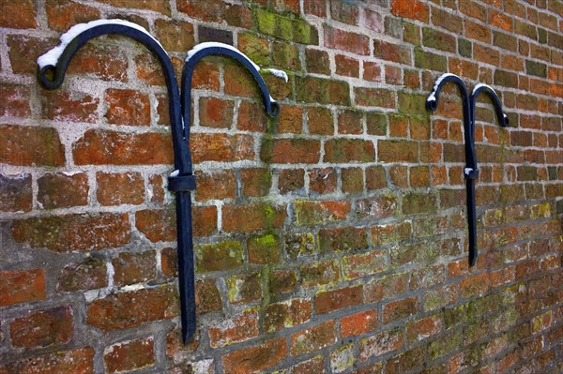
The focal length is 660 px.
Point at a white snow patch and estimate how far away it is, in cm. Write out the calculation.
Pixel: (79, 30)
Opposite edges: (38, 58), (144, 27)
Span in pixels = sqrt((144 - 38)^2 + (58 - 27)^2) = 110 px
Physical span ≈ 19.2 cm
Distance = focal length * physical span / span in pixels = 660 * 19.2 / 110 = 115.2 cm
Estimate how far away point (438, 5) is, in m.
1.82
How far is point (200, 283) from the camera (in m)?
1.32
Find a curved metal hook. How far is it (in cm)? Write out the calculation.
Pixel: (118, 29)
Opposite edges: (62, 37), (178, 102)
Span in pixels = sqrt((178 - 62)^2 + (102 - 37)^2) = 133 px
Physical span ≈ 23.7 cm
Distance = focal length * physical span / span in pixels = 660 * 23.7 / 133 = 117.6 cm
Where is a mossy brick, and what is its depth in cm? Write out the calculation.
Pixel: (285, 27)
Opposite edges: (254, 16), (318, 38)
Span in pixels = sqrt((318 - 254)^2 + (38 - 16)^2) = 68 px
Physical span ≈ 15.1 cm
Distance = focal length * physical span / span in pixels = 660 * 15.1 / 68 = 146.6 cm
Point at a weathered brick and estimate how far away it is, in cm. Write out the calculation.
Pixel: (74, 231)
Opposite edges: (12, 232), (130, 231)
Span in pixels = sqrt((130 - 12)^2 + (232 - 231)^2) = 118 px
Physical span ≈ 21.1 cm
Distance = focal length * physical span / span in pixels = 660 * 21.1 / 118 = 118.0 cm
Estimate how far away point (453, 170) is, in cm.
186.5
